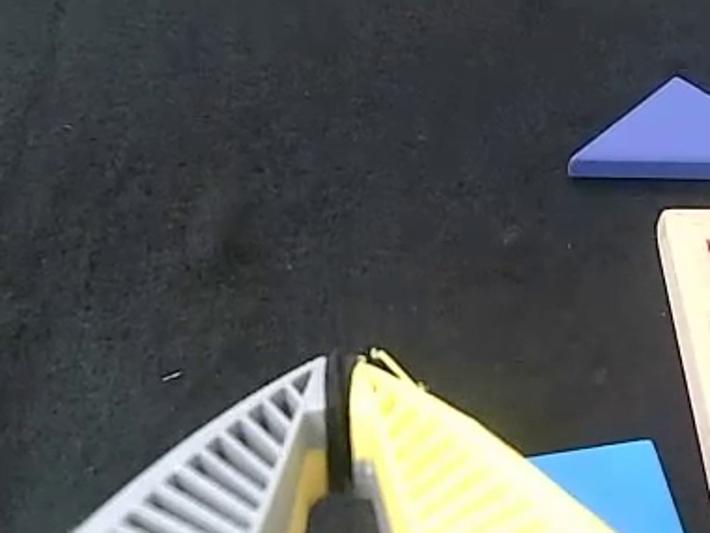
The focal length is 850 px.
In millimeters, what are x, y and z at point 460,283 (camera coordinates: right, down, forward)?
(26, 4, 212)

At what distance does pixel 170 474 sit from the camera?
0.337 feet

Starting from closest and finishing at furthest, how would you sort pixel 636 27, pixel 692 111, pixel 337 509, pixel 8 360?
1. pixel 337 509
2. pixel 8 360
3. pixel 692 111
4. pixel 636 27

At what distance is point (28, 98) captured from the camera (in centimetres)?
25.2

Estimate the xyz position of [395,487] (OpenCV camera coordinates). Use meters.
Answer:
(0.005, 0.027, 0.105)

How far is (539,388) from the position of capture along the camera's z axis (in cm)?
19.6

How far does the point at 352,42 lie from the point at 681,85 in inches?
3.89

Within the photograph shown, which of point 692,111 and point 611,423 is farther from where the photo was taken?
point 692,111

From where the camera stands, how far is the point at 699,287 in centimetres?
20.4

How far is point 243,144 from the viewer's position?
9.45 inches

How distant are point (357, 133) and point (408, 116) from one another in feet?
0.052

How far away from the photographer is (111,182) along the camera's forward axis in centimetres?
23.3

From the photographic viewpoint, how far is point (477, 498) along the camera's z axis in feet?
0.324

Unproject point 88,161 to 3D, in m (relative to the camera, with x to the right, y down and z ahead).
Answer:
(-0.074, -0.029, 0.238)

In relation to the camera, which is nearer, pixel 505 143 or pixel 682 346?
pixel 682 346

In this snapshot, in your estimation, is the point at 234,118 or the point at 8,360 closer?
the point at 8,360

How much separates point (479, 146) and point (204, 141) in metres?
0.078

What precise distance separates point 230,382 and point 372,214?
59mm

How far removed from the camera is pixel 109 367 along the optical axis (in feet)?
0.662

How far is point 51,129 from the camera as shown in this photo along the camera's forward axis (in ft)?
0.802

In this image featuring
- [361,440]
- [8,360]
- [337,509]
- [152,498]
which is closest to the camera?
[152,498]

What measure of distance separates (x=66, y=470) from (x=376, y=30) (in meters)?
0.157

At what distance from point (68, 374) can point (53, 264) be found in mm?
32
